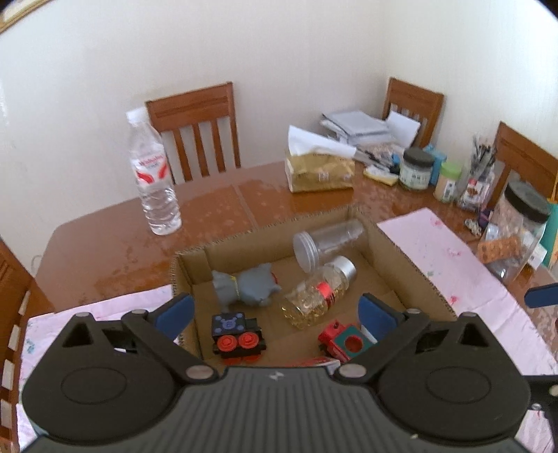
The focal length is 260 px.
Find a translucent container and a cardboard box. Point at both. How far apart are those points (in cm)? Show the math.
Translucent container: pixel (316, 247), depth: about 31.4 cm
Cardboard box: pixel (386, 274), depth: about 30.8 cm
Gap in the image plane: about 9.8 cm
Depth gap = 31.4 - 30.8 = 0.6 cm
Straight-line distance = sqrt(gap in the image plane^2 + depth gap^2) = sqrt(9.8^2 + 0.6^2) = 9.8 cm
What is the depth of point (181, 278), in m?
0.288
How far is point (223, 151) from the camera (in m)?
1.157
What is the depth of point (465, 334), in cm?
7.3
